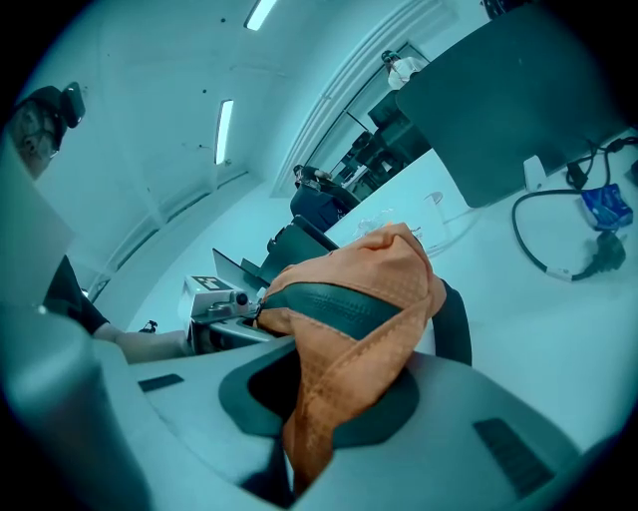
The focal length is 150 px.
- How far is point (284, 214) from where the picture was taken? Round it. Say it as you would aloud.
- three hundred fifty-two centimetres
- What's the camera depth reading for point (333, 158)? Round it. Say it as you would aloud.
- three hundred three centimetres
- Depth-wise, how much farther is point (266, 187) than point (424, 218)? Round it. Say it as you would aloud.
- three hundred thirty centimetres
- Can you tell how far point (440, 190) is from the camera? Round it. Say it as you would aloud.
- thirty-three centimetres
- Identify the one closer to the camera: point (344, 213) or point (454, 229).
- point (454, 229)
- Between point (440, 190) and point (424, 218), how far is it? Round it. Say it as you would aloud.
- twelve centimetres
